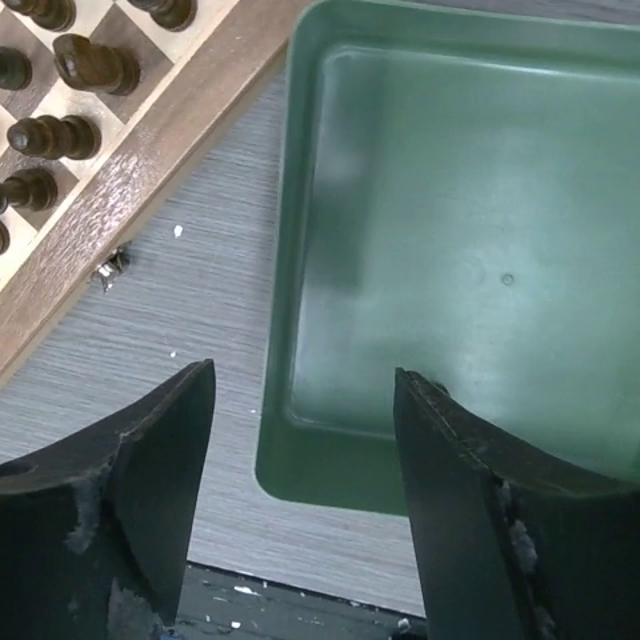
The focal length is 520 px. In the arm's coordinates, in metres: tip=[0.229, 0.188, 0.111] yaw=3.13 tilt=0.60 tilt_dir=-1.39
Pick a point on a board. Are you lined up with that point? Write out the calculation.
Board: pixel (204, 72)
Spot straight below the gripper: (332, 298)
Gap right in the image ≈ -0.047 m
Gap up in the image ≈ 0.092 m
Image right, in the arm's axes = (cos(yaw), sin(yaw)) = (cos(3.13), sin(3.13)) = (-1.000, 0.012)
Image up, in the arm's axes = (-sin(yaw), cos(yaw)) = (-0.012, -1.000)
Move = gap right × image right + gap up × image up = -0.047 × (-1.000, 0.012) + 0.092 × (-0.012, -1.000) = (0.046, -0.093) m
Target = tip + move = (0.229, 0.188) + (0.046, -0.093) = (0.275, 0.095) m
Length of the move = √(0.046² + (-0.093)²) = 0.104 m
Lined up (within 0.02 m)? 0.104 ≥ 0.02, so no
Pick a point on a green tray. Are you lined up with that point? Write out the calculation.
Green tray: pixel (510, 187)
Spot straight below the gripper: (332, 298)
Gap right in the image ≈ 0.074 m
Gap up in the image ≈ 0.051 m
Image right, in the arm's axes = (cos(yaw), sin(yaw)) = (cos(3.13), sin(3.13)) = (-1.000, 0.012)
Image up, in the arm's axes = (-sin(yaw), cos(yaw)) = (-0.012, -1.000)
Move = gap right × image right + gap up × image up = 0.074 × (-1.000, 0.012) + 0.051 × (-0.012, -1.000) = (-0.075, -0.050) m
Target = tip + move = (0.229, 0.188) + (-0.075, -0.050) = (0.154, 0.138) m
Length of the move = √((-0.075)² + (-0.050)²) = 0.090 m
Lined up (within 0.02 m)? 0.090 ≥ 0.02, so no
